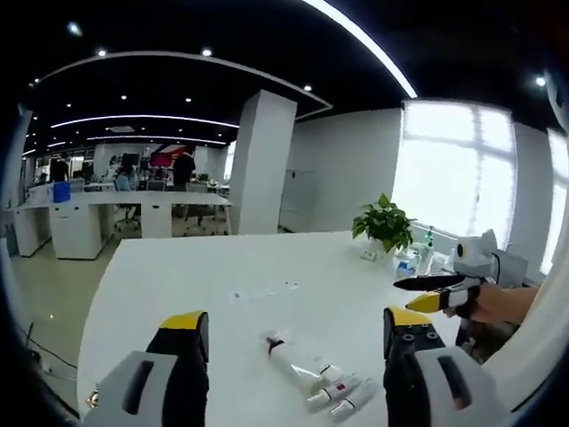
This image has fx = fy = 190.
Which object has the greater depth, the spot at (235, 227) or the spot at (407, 205)?
Answer:
The spot at (235, 227).
Which object has the greater depth, the spot at (391, 125) or the spot at (215, 261)?
Answer:
The spot at (391, 125).
Next, the distance between the spot at (241, 146) and the spot at (235, 227). Round it.
Answer:
4 ft.
Report the point-to-point distance between the spot at (391, 125) and the spot at (137, 215). Round it.
Answer:
16 ft.
